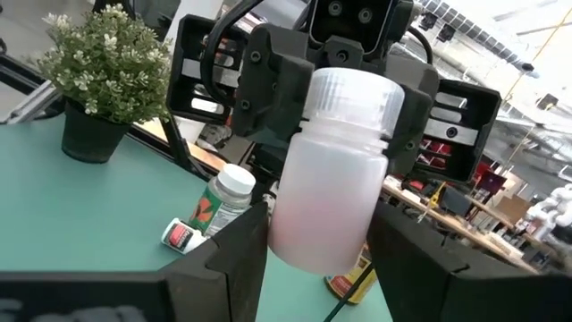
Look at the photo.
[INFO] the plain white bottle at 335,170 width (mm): 31
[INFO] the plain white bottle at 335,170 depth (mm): 84
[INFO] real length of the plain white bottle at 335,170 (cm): 6.2
